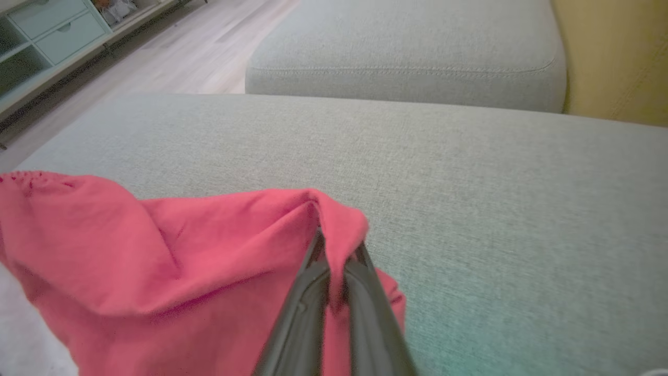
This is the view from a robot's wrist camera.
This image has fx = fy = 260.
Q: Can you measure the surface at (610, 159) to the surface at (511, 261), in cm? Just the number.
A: 13.2
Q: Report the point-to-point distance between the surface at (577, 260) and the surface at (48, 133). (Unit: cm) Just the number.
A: 207.8
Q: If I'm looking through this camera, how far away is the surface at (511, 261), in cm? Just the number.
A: 14.6
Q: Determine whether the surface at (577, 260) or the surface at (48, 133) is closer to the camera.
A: surface at (577, 260)
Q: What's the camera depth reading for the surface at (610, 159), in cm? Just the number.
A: 18.4
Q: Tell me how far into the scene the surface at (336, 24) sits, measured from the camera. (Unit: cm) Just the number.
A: 45.5
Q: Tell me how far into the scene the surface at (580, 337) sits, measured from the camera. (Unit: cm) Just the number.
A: 11.9
